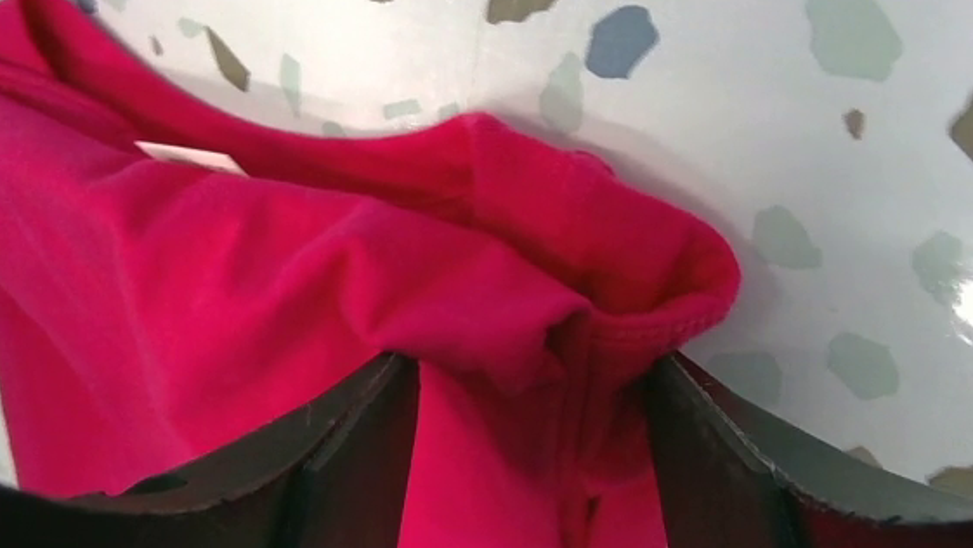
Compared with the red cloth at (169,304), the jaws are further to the right in the image.
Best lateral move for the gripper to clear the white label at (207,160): right.
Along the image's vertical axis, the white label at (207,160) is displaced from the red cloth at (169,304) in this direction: up.
